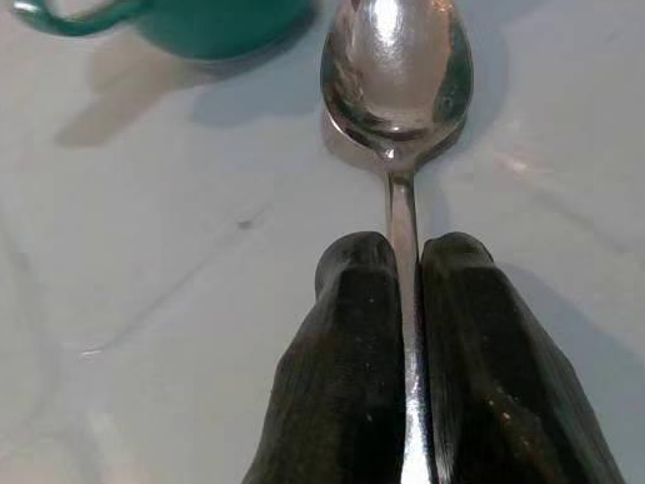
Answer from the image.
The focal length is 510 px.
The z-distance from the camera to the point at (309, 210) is 5 in.
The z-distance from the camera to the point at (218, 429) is 4 in.
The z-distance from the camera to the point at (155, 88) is 8 in.
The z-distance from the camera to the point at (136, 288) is 5 in.
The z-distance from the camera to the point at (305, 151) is 6 in.
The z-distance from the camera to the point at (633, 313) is 4 in.
